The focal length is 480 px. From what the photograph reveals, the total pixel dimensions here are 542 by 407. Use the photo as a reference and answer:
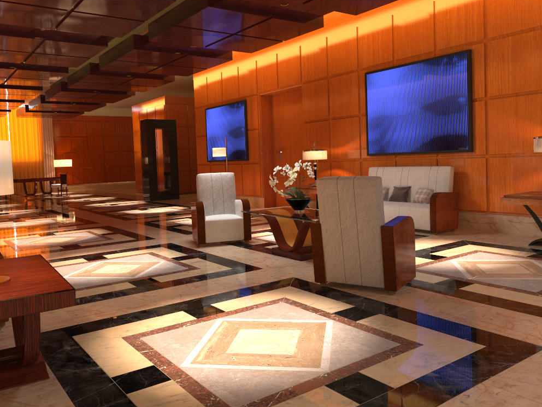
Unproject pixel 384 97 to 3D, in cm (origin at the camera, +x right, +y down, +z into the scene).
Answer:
(192, -178, 807)

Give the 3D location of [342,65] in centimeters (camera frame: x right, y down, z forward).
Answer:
(133, -254, 886)

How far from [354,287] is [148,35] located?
20.4 feet

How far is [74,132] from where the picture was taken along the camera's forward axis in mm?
24332

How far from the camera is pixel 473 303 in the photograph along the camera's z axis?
365 centimetres

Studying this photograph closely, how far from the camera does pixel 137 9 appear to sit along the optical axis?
664cm

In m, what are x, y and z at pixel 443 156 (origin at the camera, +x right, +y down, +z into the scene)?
(2.63, -0.72, 7.36)

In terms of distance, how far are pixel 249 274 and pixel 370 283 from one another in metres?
1.31

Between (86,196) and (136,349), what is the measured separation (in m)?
16.5

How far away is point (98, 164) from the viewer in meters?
25.1

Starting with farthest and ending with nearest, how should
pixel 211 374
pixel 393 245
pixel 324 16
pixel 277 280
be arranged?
pixel 324 16 → pixel 277 280 → pixel 393 245 → pixel 211 374

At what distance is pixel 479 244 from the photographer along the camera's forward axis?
5.95m

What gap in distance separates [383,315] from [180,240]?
4.23 m

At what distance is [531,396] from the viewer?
2.25 meters

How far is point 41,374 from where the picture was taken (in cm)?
265

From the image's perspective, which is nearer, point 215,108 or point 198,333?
point 198,333

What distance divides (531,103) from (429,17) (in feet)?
6.92

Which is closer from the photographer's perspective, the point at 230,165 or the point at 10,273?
the point at 10,273

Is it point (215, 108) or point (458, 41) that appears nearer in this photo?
point (458, 41)

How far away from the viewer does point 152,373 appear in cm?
264

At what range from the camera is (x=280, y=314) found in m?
3.54

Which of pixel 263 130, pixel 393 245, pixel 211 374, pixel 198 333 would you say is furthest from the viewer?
pixel 263 130

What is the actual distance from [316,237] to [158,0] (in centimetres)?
412
